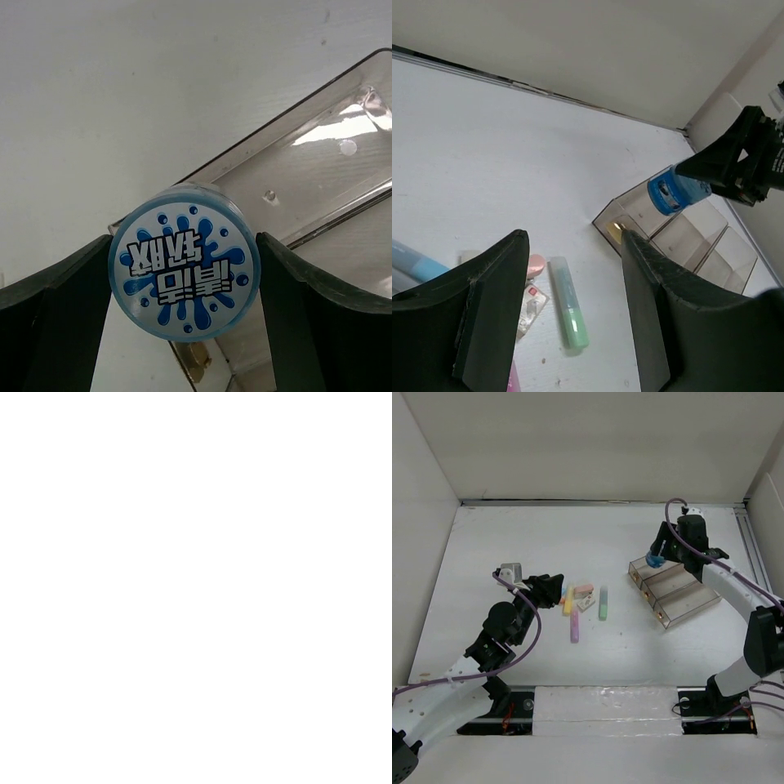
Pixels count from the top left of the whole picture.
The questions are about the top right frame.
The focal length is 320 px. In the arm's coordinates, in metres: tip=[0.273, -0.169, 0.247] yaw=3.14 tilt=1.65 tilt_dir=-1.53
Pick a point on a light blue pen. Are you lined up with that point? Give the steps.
Light blue pen: pixel (397, 249)
Spot straight below the gripper: (459, 373)
Error right in the picture ≈ -0.094 m
Error up in the picture ≈ 0.101 m
Picture right, in the arm's axes = (cos(yaw), sin(yaw)) = (cos(3.14), sin(3.14)) = (-1.000, 0.002)
Picture up, in the arm's axes = (-sin(yaw), cos(yaw)) = (-0.002, -1.000)
Move = error right * picture right + error up * picture up = -0.094 * (-1.000, 0.002) + 0.101 * (-0.002, -1.000) = (0.094, -0.101) m
Goal = tip + move = (0.273, -0.169) + (0.094, -0.101) = (0.367, -0.270) m
Length of the move = sqrt(0.094^2 + (-0.101)^2) = 0.138 m
Lined up (within 0.02 m)? 0.138 >= 0.02, so no
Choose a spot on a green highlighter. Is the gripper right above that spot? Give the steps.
Green highlighter: pixel (569, 302)
Spot straight below the gripper: (459, 373)
Error right in the picture ≈ 0.106 m
Error up in the picture ≈ 0.092 m
Picture right, in the arm's axes = (cos(yaw), sin(yaw)) = (cos(3.14), sin(3.14)) = (-1.000, 0.002)
Picture up, in the arm's axes = (-sin(yaw), cos(yaw)) = (-0.002, -1.000)
Move = error right * picture right + error up * picture up = 0.106 * (-1.000, 0.002) + 0.092 * (-0.002, -1.000) = (-0.106, -0.092) m
Goal = tip + move = (0.273, -0.169) + (-0.106, -0.092) = (0.167, -0.261) m
Length of the move = sqrt((-0.106)^2 + (-0.092)^2) = 0.140 m
Lined up (within 0.02 m)? 0.140 >= 0.02, so no
